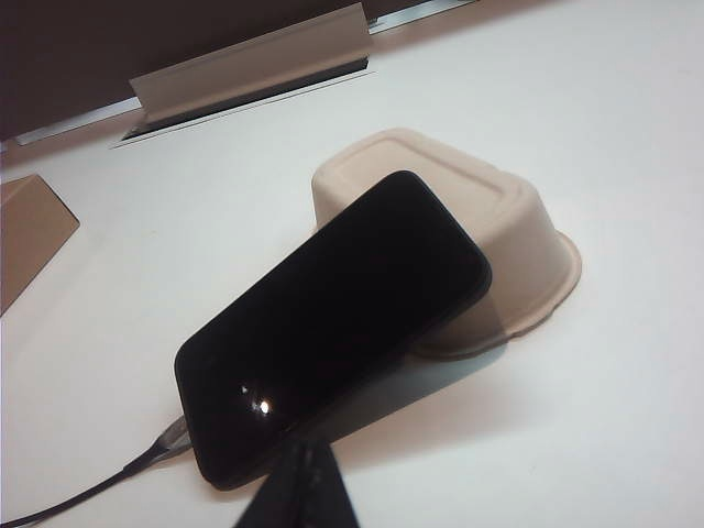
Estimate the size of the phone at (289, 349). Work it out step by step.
True span ~ 16.1 cm
Edges: (189, 429), (454, 220)
Span in the image = sqrt((454 - 189)**2 + (429 - 220)**2) = 337 px
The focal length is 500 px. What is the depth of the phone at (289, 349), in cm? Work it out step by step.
Distance from the camera = focal length * true span / span in the image = 500 * 16.1 / 337 = 23.9 cm
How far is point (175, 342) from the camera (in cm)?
33.0
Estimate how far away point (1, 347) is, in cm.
39.5
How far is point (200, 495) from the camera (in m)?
0.235
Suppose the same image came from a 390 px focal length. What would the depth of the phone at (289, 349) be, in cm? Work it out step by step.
Distance from the camera = focal length * true span / span in the image = 390 * 16.1 / 337 = 18.6 cm
